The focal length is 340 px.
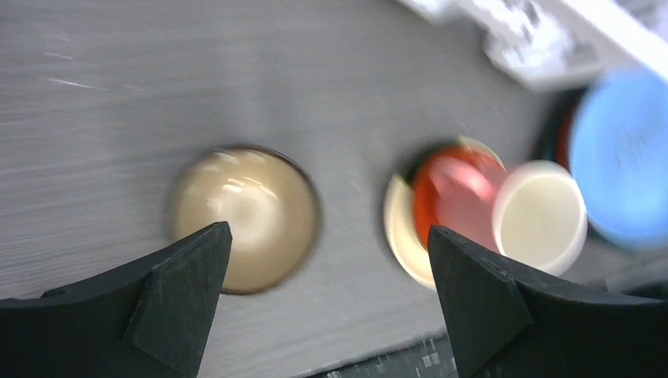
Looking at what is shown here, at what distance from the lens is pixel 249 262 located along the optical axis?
0.257 meters

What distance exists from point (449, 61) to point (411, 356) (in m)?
0.312

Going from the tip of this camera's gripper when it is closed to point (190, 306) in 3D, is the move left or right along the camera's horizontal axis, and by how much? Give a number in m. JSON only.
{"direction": "left", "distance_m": 0.043}

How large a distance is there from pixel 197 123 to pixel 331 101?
0.121 m

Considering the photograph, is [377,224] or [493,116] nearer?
[377,224]

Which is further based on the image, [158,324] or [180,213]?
[180,213]

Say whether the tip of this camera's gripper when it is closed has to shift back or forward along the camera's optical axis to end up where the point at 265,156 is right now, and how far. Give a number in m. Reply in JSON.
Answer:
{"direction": "forward", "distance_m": 0.104}

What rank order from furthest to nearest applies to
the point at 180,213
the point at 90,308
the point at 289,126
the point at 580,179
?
the point at 580,179, the point at 289,126, the point at 180,213, the point at 90,308

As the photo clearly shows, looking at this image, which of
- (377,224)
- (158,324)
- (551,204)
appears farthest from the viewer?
(377,224)

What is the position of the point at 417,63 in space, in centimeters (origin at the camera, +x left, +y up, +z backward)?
(-8.4, 12.8, -34.2)

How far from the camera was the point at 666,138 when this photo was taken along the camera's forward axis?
1.281ft

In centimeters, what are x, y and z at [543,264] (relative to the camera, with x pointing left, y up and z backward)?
(-15.6, -5.6, -25.1)

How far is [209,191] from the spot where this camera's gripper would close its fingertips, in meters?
0.143

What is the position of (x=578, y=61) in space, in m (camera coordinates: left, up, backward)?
(-0.212, 0.111, -0.291)

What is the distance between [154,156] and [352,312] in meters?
0.232

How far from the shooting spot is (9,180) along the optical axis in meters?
0.258

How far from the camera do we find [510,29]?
0.291 metres

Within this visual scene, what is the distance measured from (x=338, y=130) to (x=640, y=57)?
23.3cm

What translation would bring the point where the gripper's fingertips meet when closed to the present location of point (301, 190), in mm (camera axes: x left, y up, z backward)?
(22, 18, -118)

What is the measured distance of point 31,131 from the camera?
10.23 inches

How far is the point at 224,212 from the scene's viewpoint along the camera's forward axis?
0.960ft

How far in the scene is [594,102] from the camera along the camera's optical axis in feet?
1.196

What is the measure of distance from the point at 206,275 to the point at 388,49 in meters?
0.288

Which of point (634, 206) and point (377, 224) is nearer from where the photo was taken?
point (377, 224)

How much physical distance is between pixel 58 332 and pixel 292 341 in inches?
11.54

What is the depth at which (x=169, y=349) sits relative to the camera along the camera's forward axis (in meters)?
0.096

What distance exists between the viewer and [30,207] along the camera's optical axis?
262mm
